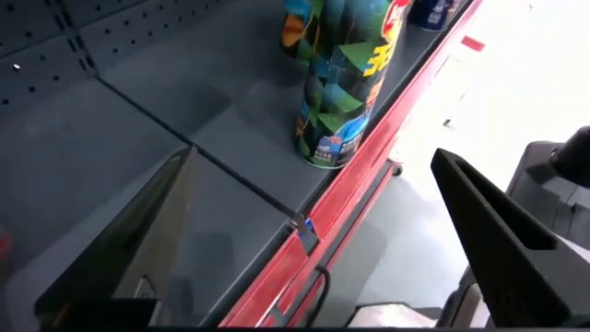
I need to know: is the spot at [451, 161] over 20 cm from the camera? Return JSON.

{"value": false}

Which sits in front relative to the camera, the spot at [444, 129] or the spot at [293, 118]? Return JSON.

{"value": "spot at [293, 118]"}

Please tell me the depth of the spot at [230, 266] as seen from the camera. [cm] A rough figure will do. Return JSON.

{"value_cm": 24}

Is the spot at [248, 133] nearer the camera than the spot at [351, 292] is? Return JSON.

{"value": true}

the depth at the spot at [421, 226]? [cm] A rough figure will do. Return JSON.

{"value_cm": 130}

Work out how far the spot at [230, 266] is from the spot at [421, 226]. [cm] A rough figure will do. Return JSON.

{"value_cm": 123}

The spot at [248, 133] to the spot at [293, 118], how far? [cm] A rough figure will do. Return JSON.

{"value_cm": 5}

